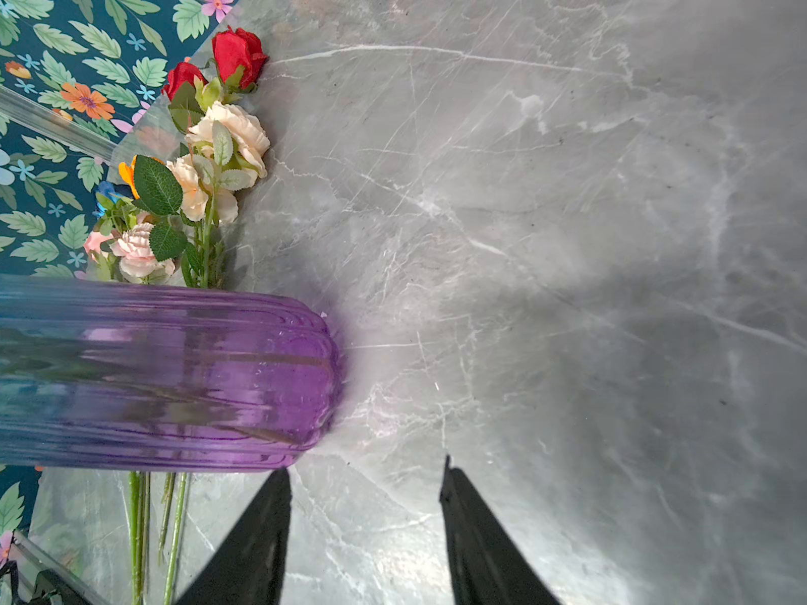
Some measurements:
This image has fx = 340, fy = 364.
remaining stroke from the gripper tips to the vase: 6.1 centimeters
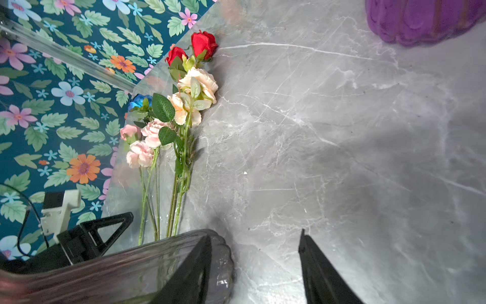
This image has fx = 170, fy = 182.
remaining stroke from the gripper tips to the purple vase: 11.8 centimeters
